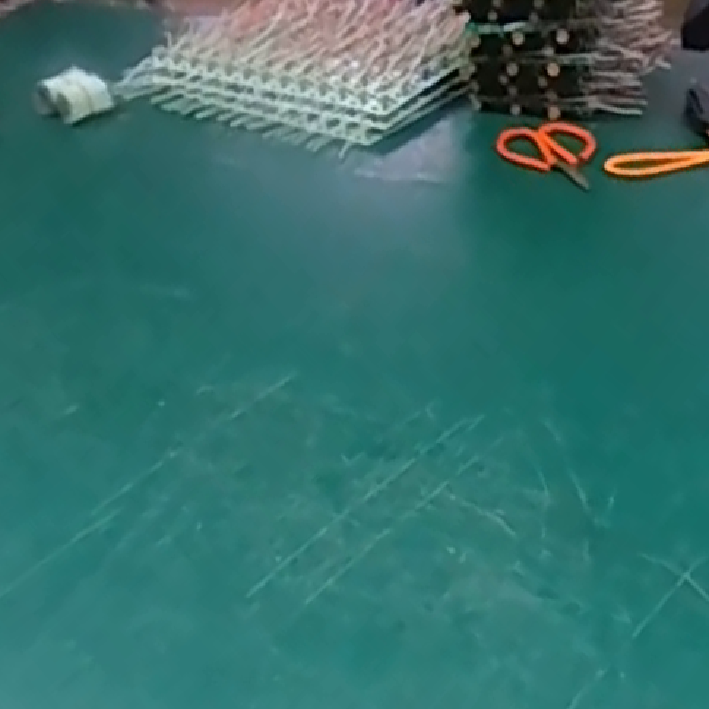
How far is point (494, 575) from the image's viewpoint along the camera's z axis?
433 mm

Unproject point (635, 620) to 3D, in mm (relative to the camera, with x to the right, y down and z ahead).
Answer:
(117, 111, 408)

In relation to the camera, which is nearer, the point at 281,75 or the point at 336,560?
the point at 336,560

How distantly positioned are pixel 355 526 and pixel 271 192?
1.362 feet

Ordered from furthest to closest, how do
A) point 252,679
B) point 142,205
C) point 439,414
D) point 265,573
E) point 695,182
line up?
point 142,205 > point 695,182 > point 439,414 > point 265,573 > point 252,679

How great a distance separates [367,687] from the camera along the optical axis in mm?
390

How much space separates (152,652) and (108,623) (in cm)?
2.8

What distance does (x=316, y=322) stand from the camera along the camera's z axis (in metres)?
0.618

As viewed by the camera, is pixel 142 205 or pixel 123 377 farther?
pixel 142 205

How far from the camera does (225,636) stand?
0.416 m

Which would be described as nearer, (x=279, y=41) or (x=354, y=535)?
(x=354, y=535)

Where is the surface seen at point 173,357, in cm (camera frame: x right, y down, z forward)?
(-11.0, 0.2, 59.3)

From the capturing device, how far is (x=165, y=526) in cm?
47.4

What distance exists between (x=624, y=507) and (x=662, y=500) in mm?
19

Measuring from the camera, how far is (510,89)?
0.897 metres

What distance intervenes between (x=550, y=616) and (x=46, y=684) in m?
0.210

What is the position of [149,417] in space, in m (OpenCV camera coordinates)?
(-0.113, 0.035, 0.541)

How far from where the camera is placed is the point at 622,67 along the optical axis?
0.856 metres

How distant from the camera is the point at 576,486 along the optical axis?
1.557 ft

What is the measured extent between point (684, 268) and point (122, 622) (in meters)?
0.430

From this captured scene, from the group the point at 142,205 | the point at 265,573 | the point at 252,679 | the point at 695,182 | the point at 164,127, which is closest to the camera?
the point at 252,679

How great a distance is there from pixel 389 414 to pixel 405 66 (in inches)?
20.39

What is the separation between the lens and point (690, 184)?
0.762 metres
